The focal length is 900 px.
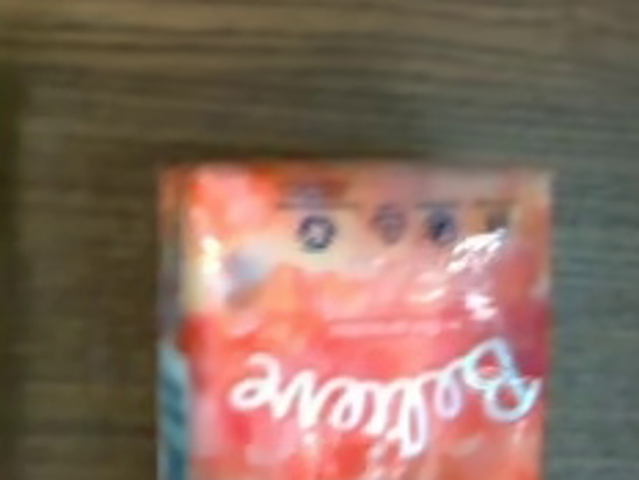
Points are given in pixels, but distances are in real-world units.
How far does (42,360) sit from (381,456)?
0.177 feet

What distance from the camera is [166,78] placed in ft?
0.456

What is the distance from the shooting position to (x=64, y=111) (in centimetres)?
13.4

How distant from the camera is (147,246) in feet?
0.462

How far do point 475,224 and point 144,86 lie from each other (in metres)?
0.054

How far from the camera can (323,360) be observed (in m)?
0.120

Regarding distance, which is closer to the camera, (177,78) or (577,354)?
(177,78)

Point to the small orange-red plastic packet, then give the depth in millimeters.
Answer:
(359, 401), 123 millimeters

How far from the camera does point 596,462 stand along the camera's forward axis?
6.83 inches

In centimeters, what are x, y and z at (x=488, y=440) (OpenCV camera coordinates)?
(2.3, 2.8, 13.1)

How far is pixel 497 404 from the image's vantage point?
0.131m

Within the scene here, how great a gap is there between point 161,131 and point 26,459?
0.186 feet

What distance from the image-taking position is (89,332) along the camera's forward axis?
139 mm

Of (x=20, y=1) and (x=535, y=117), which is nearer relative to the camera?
(x=20, y=1)

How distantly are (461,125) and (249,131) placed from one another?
0.121ft

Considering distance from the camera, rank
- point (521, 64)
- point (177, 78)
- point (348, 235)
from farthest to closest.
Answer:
1. point (521, 64)
2. point (177, 78)
3. point (348, 235)

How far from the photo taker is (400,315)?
122mm

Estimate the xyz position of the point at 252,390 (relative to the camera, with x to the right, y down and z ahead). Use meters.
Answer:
(-0.009, 0.020, 0.118)
